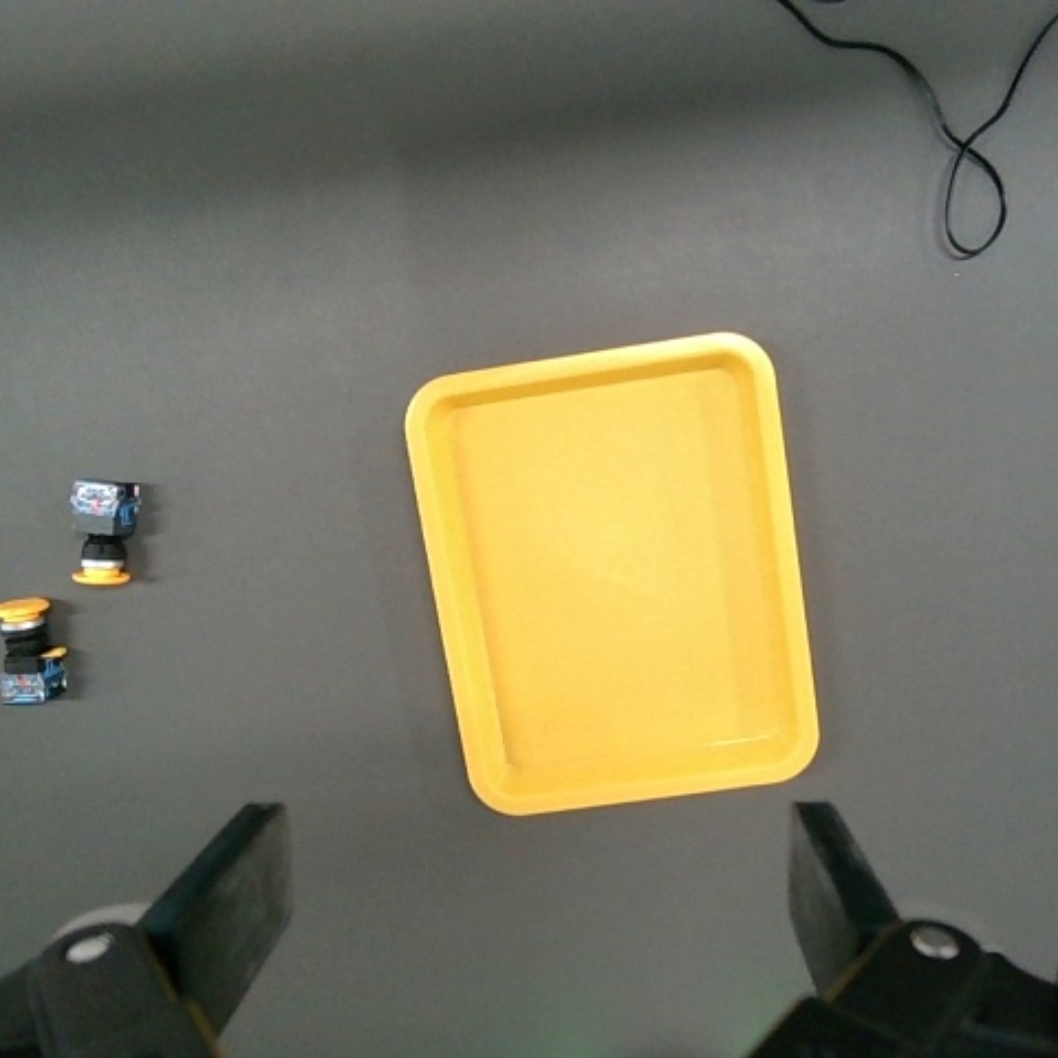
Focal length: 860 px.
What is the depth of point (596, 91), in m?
0.61
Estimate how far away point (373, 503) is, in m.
0.66
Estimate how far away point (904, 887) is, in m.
0.68
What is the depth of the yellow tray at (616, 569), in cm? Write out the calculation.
Real size ≈ 33.7 cm
Opposite edges: (583, 355), (649, 800)
Apparent size = √((649 - 583)² + (800 - 355)²) = 450 px
Distance = focal length × real size / apparent size = 860 × 33.7 / 450 = 64.4 cm
